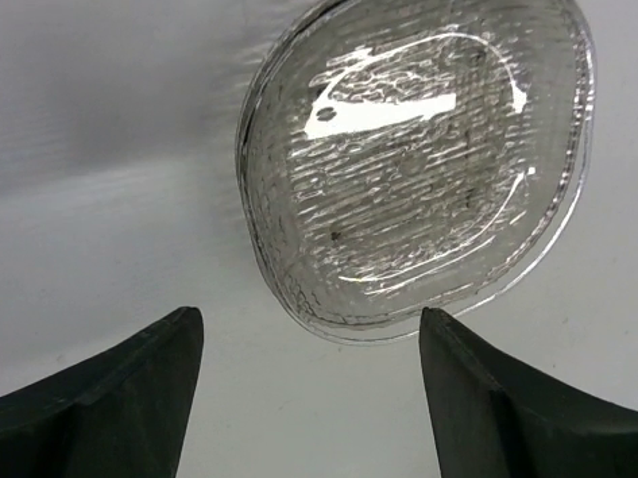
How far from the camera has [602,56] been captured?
9.13 inches

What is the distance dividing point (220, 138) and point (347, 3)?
6.5cm

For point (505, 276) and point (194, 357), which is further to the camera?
point (505, 276)

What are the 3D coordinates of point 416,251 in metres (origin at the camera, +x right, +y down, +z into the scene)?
(0.047, 0.006, 0.254)

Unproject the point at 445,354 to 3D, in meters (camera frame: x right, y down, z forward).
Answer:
(0.028, 0.025, 0.115)

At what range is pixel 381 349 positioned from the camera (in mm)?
283

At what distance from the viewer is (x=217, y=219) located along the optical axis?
0.212m

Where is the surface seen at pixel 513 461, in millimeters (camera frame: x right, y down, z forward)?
(28, 32, 73)

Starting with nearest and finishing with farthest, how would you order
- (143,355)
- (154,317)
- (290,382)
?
1. (143,355)
2. (154,317)
3. (290,382)

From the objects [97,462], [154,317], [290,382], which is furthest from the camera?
[290,382]

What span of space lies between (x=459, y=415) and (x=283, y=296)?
0.141 meters

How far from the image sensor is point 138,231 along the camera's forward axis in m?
0.204

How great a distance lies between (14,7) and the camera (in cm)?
15.7

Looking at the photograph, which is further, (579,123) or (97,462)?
(579,123)

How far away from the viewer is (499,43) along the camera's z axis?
8.37 inches

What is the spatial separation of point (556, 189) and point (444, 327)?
17.3 centimetres

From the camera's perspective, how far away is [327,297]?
251 mm

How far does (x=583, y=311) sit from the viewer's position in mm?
327

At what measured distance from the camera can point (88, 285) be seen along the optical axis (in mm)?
208

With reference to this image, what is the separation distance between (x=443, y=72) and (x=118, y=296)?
159mm

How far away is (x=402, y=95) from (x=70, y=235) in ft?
0.450

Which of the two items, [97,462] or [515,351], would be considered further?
[515,351]

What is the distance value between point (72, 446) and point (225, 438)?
0.718ft
